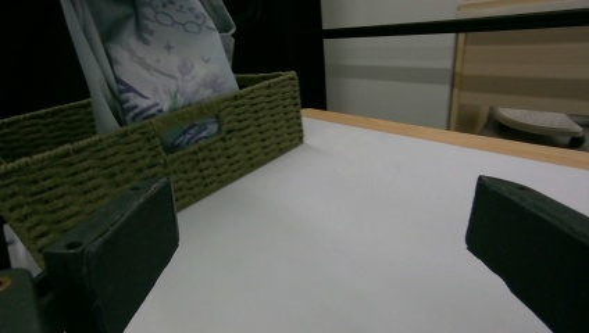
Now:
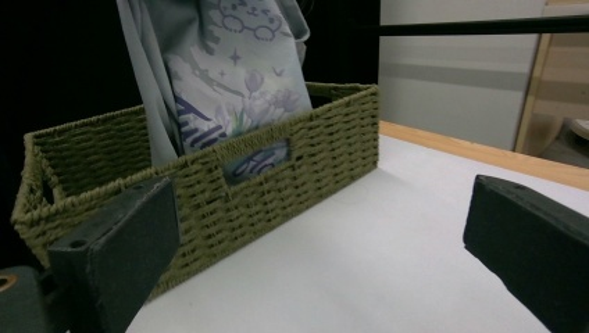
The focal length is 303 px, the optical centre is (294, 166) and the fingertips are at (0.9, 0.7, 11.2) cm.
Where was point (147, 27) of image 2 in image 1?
[88, 19]
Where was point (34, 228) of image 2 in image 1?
out of view
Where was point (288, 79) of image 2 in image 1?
[214, 66]
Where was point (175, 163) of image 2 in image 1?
[117, 132]
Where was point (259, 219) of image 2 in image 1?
[196, 184]
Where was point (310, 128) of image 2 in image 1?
[236, 106]
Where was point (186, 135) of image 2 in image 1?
[128, 110]
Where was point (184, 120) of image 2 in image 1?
[125, 98]
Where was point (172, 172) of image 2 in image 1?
[115, 140]
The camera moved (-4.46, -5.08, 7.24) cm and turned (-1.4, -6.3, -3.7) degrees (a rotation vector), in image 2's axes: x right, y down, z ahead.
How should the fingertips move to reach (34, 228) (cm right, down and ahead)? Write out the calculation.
Same point in image 1: out of view, so can't triangulate
Estimated depth ≈ 20.8 cm
Right of the camera ≈ -18.1 cm
Down from the camera ≈ 4.3 cm
Offset = (right, down, depth) - fingertips = (-18.1, 4.3, 20.8) - (0.9, 0.7, 11.2) = (-19.0, 3.6, 9.6) cm
Between the fingers? no
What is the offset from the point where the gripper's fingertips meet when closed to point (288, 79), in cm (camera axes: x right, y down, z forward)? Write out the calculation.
Same point in image 1: (214, 66)
Lens distortion: small
Corrected for the turn = (214, 66) rotated by (1.4, 6.3, 3.7) degrees = (255, 56)
Shift in x = 255 - 288 = -33 px
Pixels from centre = 255 - 294 = -39 px
Depth = (focal length × move right - pixels from centre × move ahead) / shift = (303 × (-4.46) - (-39) × 7.24) / (-33) = (-1351.38 - (-282.36)) / (-33) = -1069.02 / (-33) = 32.4 cm
Right of the camera = (x - centre x) × depth / focal length = (288 - 294) × 32.4 / 303 = -0.6 cm
Down from the camera = (y - centre y) × depth / focal length = (79 - 166) × 32.4 / 303 = -9.3 cm
Offset = (right, down, depth) - fingertips = (-0.6, -9.3, 32.4) - (0.9, 0.7, 11.2) = (-1.5, -10.0, 21.2) cm
Between the fingers? no
